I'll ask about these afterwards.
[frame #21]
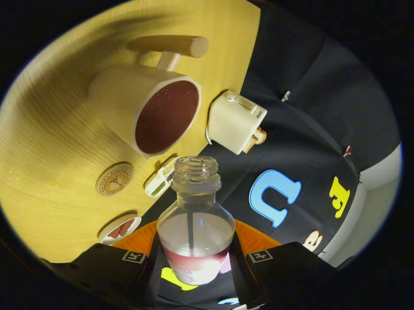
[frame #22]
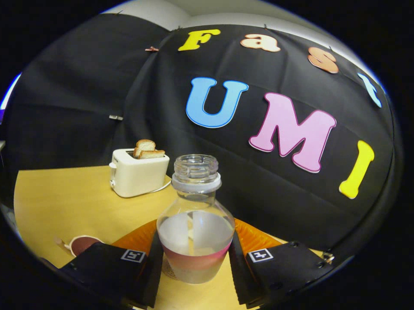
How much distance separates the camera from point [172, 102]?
30.1 inches
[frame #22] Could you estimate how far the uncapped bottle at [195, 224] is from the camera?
3.4 inches
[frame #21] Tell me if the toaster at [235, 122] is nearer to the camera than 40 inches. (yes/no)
yes
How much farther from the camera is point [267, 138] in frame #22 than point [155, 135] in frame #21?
16.8 inches
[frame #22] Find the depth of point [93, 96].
27.4 inches
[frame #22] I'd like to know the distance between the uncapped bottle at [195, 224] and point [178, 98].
31.4 inches
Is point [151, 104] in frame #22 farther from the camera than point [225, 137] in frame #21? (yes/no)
yes
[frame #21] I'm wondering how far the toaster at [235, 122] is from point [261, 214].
21.5 inches
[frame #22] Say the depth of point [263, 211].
21.6 inches
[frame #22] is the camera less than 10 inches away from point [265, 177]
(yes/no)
no
